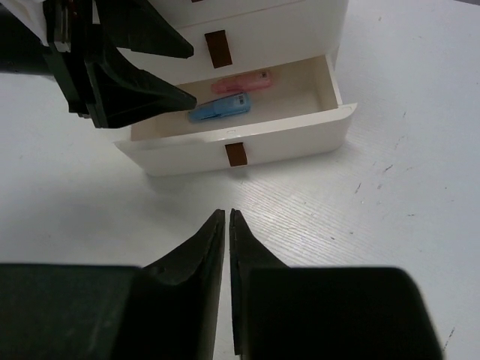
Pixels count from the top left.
Q1. If a person nudged the bottom drawer at (297, 118) into line with the gripper, toward which side of the image would they nudge it?
A1. left

Q2. Answer left or right: which side of the pink marker at (250, 82) is the hand on in the photo?
A2. left

Q3. From the blue translucent marker at (235, 104) to the pink marker at (250, 82): what is the 3D move in camera-relative left/right, up/down and forward/back? In inches, please.
A3. right: 0.8; up: 1.3; forward: 0.3

